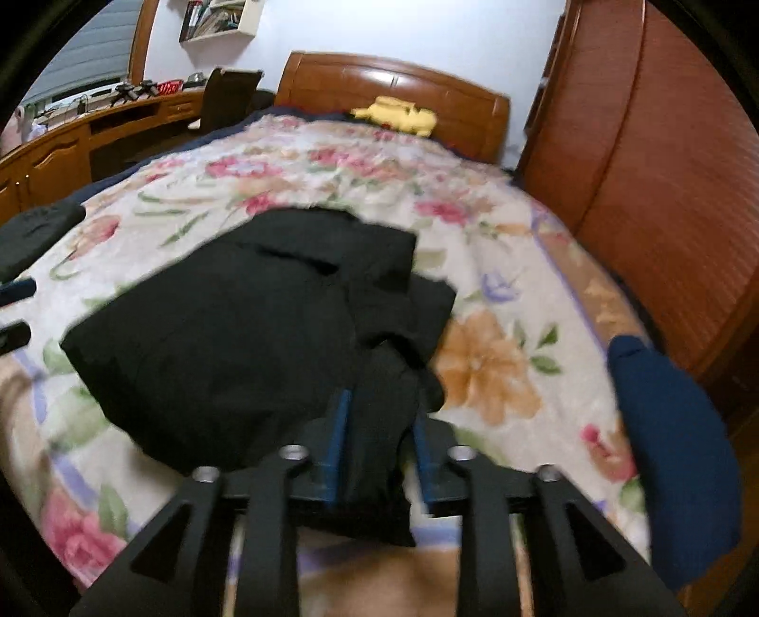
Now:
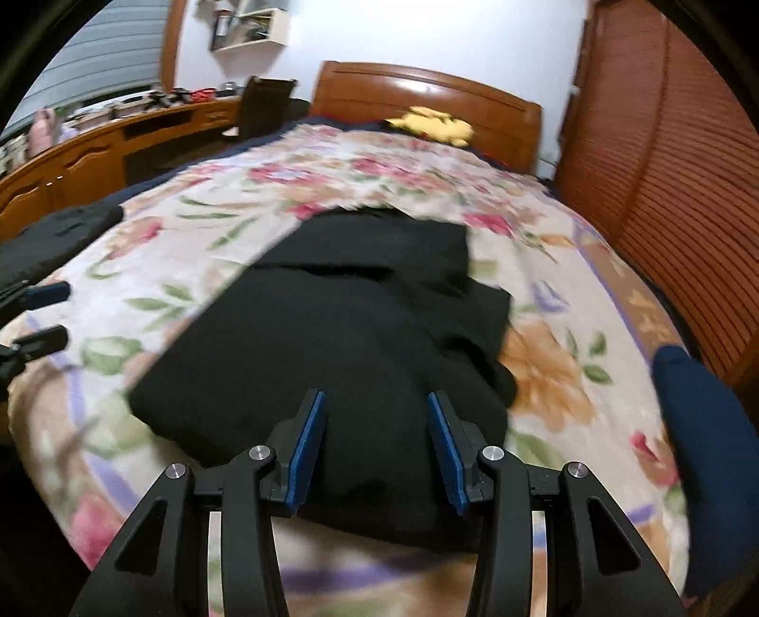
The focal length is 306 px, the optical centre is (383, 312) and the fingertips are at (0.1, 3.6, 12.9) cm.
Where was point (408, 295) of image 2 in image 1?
[345, 292]
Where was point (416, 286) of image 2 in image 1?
[354, 283]
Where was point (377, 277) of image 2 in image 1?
[316, 273]
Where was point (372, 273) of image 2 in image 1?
[311, 269]
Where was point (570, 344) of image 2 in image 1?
[517, 334]
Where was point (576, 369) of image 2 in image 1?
[521, 360]
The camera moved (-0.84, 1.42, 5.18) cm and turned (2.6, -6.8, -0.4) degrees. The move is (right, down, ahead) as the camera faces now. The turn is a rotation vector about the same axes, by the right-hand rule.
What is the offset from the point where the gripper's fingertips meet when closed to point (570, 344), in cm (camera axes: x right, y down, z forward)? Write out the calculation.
In image 1: (517, 334)
Lens distortion: too large to triangulate
Estimated depth: about 28.6 cm
Right of the camera: about 20.4 cm
Down from the camera: about 3.4 cm
Offset = (right, down, depth) - fingertips = (20.4, 3.4, 28.6) - (0.1, 3.6, 12.9) = (20.3, -0.2, 15.7) cm
Would the fingertips close on that exact spot? no
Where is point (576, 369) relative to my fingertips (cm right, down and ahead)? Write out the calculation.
In image 1: (521, 360)
Lens distortion: too large to triangulate
Estimated depth: about 25.8 cm
Right of the camera: about 19.3 cm
Down from the camera: about 5.7 cm
Offset = (right, down, depth) - fingertips = (19.3, 5.7, 25.8) - (0.1, 3.6, 12.9) = (19.2, 2.1, 12.9) cm
Would the fingertips close on that exact spot? no
